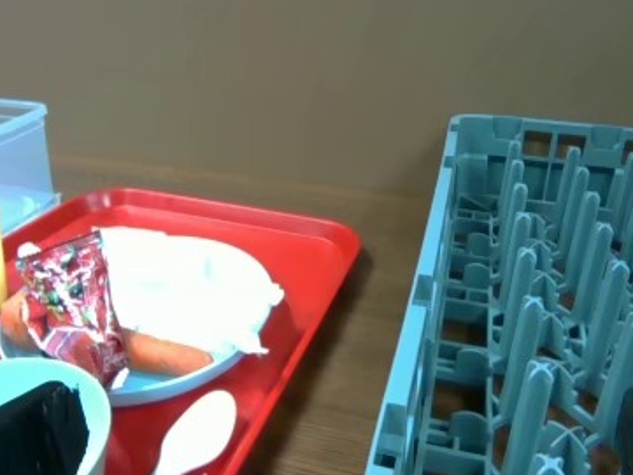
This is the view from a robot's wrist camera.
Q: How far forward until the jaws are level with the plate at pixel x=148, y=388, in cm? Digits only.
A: 18.1
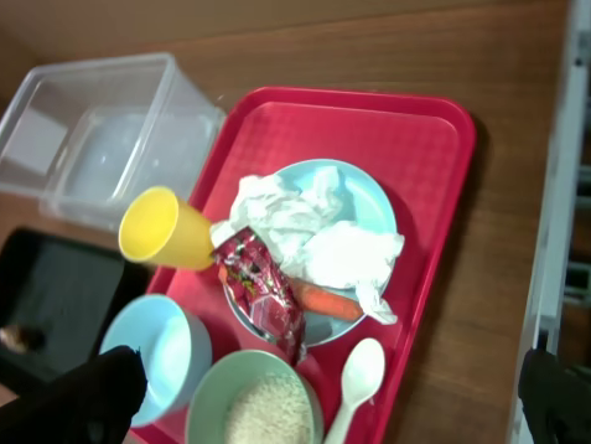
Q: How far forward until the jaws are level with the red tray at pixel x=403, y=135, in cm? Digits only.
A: 33.1
